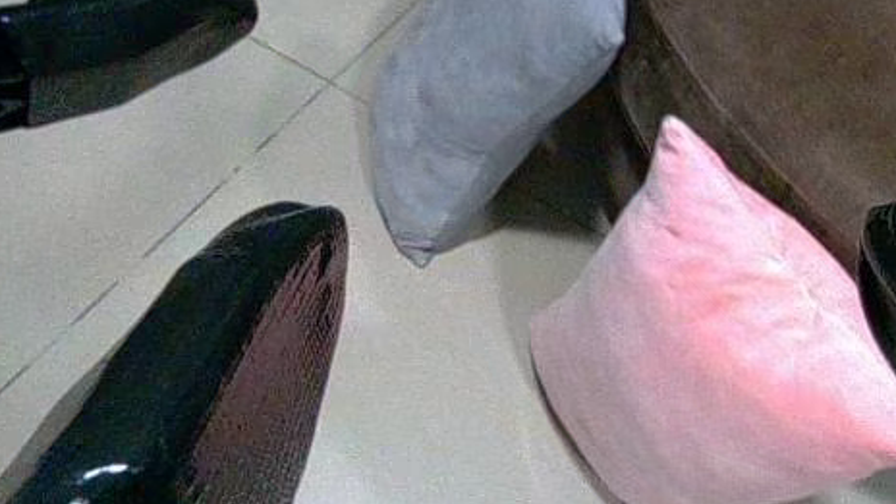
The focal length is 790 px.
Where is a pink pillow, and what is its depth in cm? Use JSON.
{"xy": [711, 352], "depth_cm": 51.0}
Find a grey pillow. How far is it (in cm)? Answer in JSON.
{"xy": [491, 41], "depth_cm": 71.6}
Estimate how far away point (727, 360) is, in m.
0.505
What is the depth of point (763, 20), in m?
0.616
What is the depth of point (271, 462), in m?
0.077
